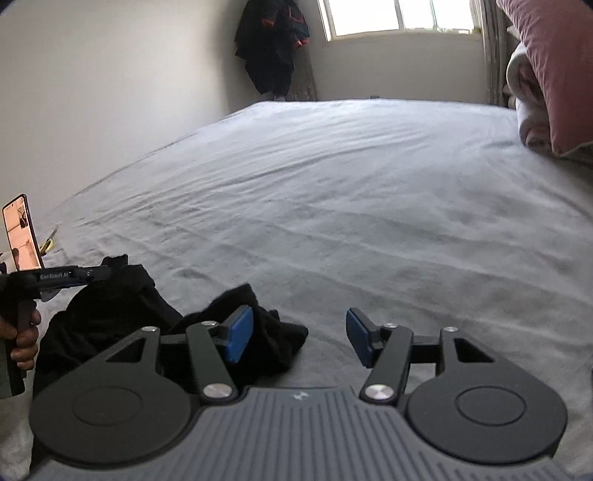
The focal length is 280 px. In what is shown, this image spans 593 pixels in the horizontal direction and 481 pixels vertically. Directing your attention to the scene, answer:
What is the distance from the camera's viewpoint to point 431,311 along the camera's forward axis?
206 mm

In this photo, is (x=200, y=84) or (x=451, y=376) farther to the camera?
(x=200, y=84)

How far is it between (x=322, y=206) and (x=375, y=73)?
2.17 m

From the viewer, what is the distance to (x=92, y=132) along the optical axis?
1289mm

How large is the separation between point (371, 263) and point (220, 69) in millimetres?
2311

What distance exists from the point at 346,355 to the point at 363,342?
9.6 centimetres

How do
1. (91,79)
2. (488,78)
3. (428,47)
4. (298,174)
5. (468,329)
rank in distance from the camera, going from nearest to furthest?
(468,329)
(298,174)
(91,79)
(488,78)
(428,47)

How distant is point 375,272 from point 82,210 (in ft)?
1.97

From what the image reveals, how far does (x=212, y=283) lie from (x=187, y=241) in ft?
0.31

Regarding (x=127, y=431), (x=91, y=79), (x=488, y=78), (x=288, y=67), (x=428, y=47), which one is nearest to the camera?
(x=127, y=431)

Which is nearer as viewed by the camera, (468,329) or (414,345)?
(414,345)

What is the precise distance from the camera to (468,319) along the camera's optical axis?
0.630 ft

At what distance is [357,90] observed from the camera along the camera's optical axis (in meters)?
2.08

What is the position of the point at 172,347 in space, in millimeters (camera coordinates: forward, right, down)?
(82, -43, 35)

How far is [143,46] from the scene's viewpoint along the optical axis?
130.2cm

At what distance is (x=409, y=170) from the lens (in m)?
0.43

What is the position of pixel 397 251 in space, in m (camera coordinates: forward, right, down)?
(0.271, 0.101, 0.007)

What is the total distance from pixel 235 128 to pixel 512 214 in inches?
30.73

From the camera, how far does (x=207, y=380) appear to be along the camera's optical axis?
0.200 feet

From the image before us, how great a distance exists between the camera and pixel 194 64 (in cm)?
167.5

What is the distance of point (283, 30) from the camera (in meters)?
1.75

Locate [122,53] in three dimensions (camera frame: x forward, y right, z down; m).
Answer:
(1.209, -1.183, -1.287)

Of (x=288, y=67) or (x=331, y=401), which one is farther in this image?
(x=288, y=67)
